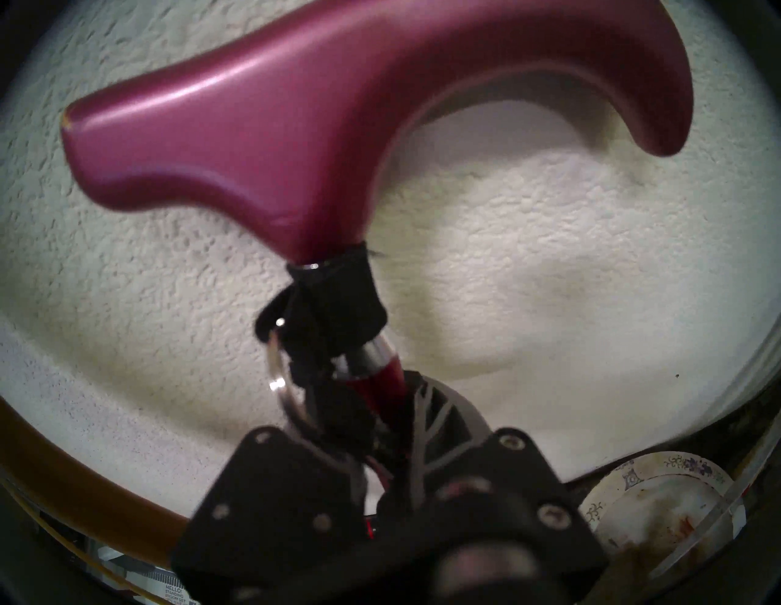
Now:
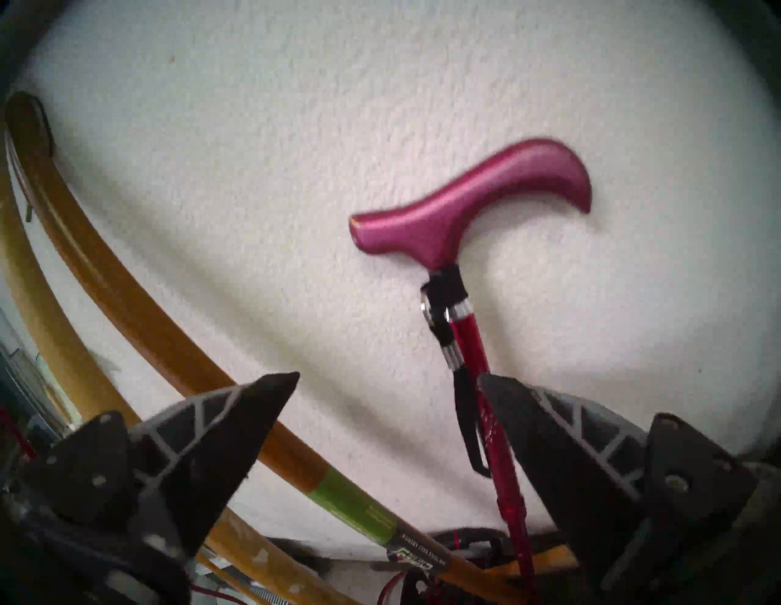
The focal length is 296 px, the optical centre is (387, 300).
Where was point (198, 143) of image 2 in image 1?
out of view
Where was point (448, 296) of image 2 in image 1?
moved
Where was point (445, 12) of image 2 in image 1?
out of view
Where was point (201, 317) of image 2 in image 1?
out of view
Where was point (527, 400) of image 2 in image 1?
on the gripper
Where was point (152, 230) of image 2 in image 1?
out of view
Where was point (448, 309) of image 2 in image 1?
moved
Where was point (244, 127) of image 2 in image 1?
out of view
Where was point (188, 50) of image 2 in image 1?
out of view
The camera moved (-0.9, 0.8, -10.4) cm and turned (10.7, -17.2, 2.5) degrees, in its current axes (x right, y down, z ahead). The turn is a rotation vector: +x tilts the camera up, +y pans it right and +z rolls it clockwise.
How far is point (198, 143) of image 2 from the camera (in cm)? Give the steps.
Match in image 1: out of view, so can't triangulate
Estimated depth ~ 15.1 cm
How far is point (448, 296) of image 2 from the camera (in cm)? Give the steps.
Match in image 1: it moved, so can't triangulate
Estimated depth ~ 15.1 cm
